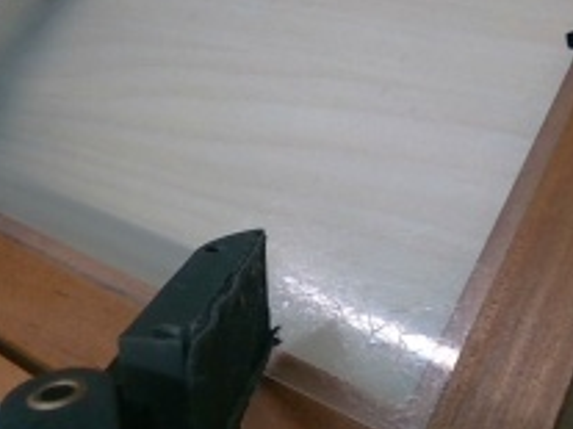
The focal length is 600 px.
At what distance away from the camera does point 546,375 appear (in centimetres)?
8.5

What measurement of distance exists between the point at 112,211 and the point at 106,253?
0.58 inches

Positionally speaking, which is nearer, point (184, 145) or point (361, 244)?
point (361, 244)

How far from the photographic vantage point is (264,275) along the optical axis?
0.096 metres

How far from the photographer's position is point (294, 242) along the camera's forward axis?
0.557 feet

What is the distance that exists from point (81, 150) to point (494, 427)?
0.601 feet

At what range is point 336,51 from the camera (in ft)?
0.628

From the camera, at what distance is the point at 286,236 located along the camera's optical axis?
17.2 cm

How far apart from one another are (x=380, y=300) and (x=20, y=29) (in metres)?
0.210

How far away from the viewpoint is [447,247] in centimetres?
14.8

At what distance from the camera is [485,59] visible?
16.4 centimetres

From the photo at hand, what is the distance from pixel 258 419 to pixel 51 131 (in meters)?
0.181

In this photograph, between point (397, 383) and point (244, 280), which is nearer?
point (244, 280)

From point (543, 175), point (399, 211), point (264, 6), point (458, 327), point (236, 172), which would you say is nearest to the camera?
point (543, 175)

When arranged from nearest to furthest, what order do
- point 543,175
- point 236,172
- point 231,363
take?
point 231,363
point 543,175
point 236,172

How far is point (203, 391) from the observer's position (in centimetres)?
7.1

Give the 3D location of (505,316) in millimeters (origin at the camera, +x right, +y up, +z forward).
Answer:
(35, -17, 93)

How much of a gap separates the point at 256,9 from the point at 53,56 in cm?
9.2

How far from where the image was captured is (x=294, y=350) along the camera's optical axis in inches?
6.17

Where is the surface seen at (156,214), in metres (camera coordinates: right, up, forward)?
(-0.039, 0.000, 0.198)

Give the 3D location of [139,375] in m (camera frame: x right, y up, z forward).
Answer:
(-0.016, -0.018, 0.070)

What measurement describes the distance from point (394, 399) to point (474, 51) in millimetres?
99

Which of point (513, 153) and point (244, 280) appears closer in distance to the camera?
point (244, 280)
